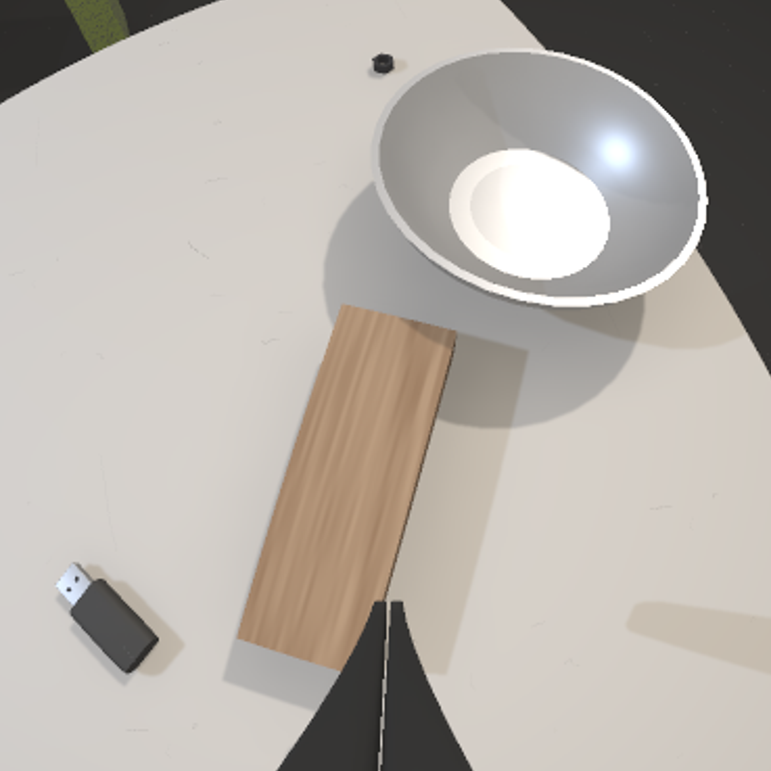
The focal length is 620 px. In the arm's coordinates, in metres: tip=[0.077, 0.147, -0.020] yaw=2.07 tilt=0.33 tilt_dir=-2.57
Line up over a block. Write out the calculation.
Block: at (347, 485)
Spot straight below the gripper: (396, 612)
Gap right in the picture ≈ -0.015 m
Gap up in the picture ≈ 0.039 m
Picture right, in the arm's axes = (cos(yaw), sin(yaw)) = (cos(2.07), sin(2.07)) = (-0.479, 0.878)
Picture up, in the arm's axes = (-sin(yaw), cos(yaw)) = (-0.878, -0.479)
Move = gap right * picture right + gap up * picture up = -0.015 * (-0.479, 0.878) + 0.039 * (-0.878, -0.479) = (-0.027, -0.032) m
New position = tip + move = (0.077, 0.147) + (-0.027, -0.032) = (0.050, 0.115) m
Length of the move = sqrt((-0.027)^2 + (-0.032)^2) = 0.042 m
Lined up before moving (within 0.02 m)? 0.042 >= 0.02, so no
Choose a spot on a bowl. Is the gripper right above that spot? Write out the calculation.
Bowl: at (540, 178)
Spot straight below the gripper: (396, 612)
Gap right in the picture ≈ 0.057 m
Gap up in the picture ≈ 0.172 m
Picture right, in the arm's axes = (cos(yaw), sin(yaw)) = (cos(2.07), sin(2.07)) = (-0.479, 0.878)
Picture up, in the arm's axes = (-sin(yaw), cos(yaw)) = (-0.878, -0.479)
Move = gap right * picture right + gap up * picture up = 0.057 * (-0.479, 0.878) + 0.172 * (-0.878, -0.479) = (-0.178, -0.032) m
New position = tip + move = (0.077, 0.147) + (-0.178, -0.032) = (-0.101, 0.115) m
Length of the move = sqrt((-0.178)^2 + (-0.032)^2) = 0.181 m
Lined up (within 0.02 m)? 0.181 >= 0.02, so no
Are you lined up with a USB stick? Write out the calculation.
USB stick: at (107, 619)
Spot straight below the gripper: (396, 612)
Gap right in the picture ≈ -0.101 m
Gap up in the picture ≈ -0.008 m
Picture right, in the arm's axes = (cos(yaw), sin(yaw)) = (cos(2.07), sin(2.07)) = (-0.479, 0.878)
Picture up, in the arm's axes = (-sin(yaw), cos(yaw)) = (-0.878, -0.479)
Move = gap right * picture right + gap up * picture up = -0.101 * (-0.479, 0.878) + (-0.008) * (-0.878, -0.479) = (0.055, -0.085) m
New position = tip + move = (0.077, 0.147) + (0.055, -0.085) = (0.132, 0.062) m
Length of the move = sqrt(0.055^2 + (-0.085)^2) = 0.101 m
Lined up (within 0.02 m)? 0.101 >= 0.02, so no
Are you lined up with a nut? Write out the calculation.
Nut: at (383, 67)
Spot straight below the gripper: (396, 612)
Gap right in the picture ≈ -0.009 m
Gap up in the picture ≈ 0.241 m
Picture right, in the arm's axes = (cos(yaw), sin(yaw)) = (cos(2.07), sin(2.07)) = (-0.479, 0.878)
Picture up, in the arm's axes = (-sin(yaw), cos(yaw)) = (-0.878, -0.479)
Move = gap right * picture right + gap up * picture up = -0.009 * (-0.479, 0.878) + 0.241 * (-0.878, -0.479) = (-0.207, -0.123) m
New position = tip + move = (0.077, 0.147) + (-0.207, -0.123) = (-0.130, 0.024) m
Length of the move = sqrt((-0.207)^2 + (-0.123)^2) = 0.241 m
Lined up (within 0.02 m)? 0.241 >= 0.02, so no
